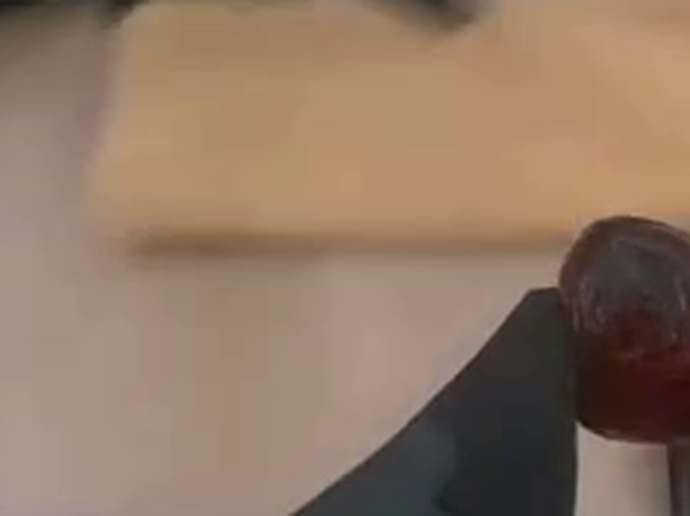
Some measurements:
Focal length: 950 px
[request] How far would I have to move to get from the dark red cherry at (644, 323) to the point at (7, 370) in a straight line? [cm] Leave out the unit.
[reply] 36.2
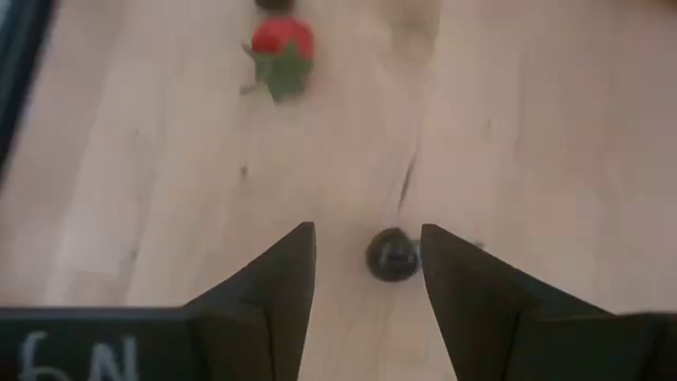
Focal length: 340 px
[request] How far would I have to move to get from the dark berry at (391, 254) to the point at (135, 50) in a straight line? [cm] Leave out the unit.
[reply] 17.6
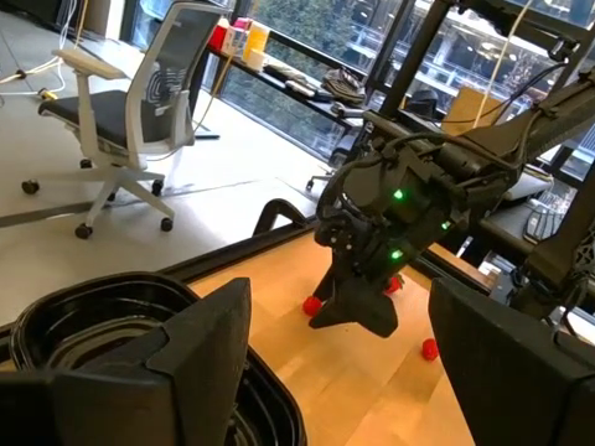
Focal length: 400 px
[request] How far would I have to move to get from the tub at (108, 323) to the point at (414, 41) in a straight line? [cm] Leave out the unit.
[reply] 105.2
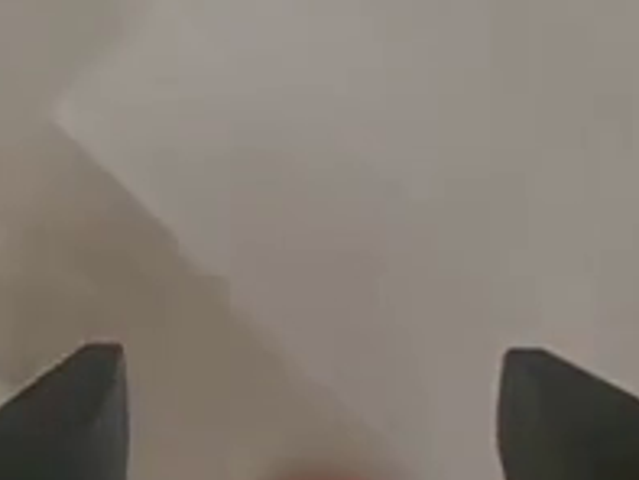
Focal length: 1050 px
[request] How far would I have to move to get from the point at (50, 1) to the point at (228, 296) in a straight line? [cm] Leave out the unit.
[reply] 7.1
